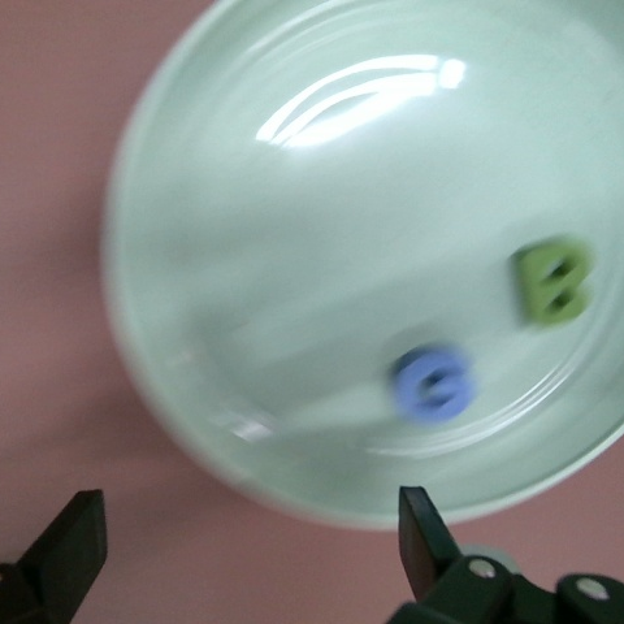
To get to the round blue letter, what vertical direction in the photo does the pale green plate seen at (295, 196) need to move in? down
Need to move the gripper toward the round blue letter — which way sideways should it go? right
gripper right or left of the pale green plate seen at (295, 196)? left
